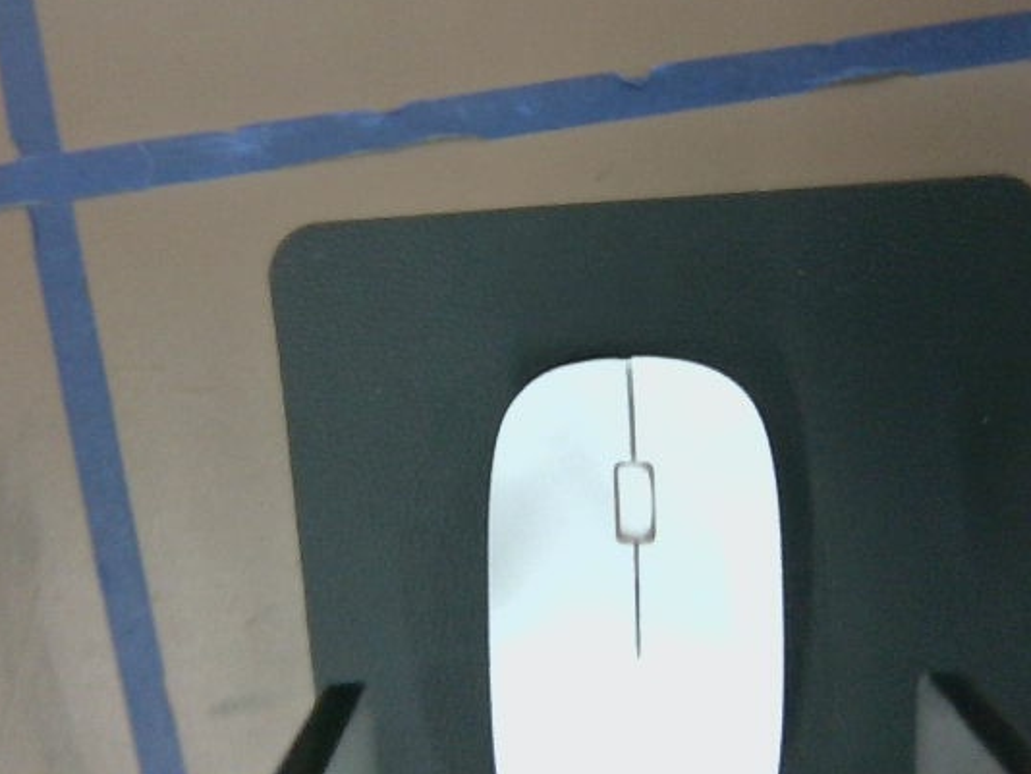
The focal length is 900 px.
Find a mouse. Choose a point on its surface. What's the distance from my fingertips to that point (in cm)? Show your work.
Where the fingertips would meet: at (639, 697), depth ~ 16.0 cm
Mouse: at (636, 576), depth ~ 17.9 cm
Forward = object depth - fingertip depth = 17.9 - 16.0 = 1.9 cm
Right of the fingertips ~ 0.1 cm
Down from the fingertips ~ -1.7 cm
Distance = sqrt(forward**2 + right**2 + down**2) = sqrt(1.9**2 + 0.1**2 + (-1.7)**2) = 2.6 cm
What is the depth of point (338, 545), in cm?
19.5
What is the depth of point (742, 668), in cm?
18.3
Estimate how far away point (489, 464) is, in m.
0.194
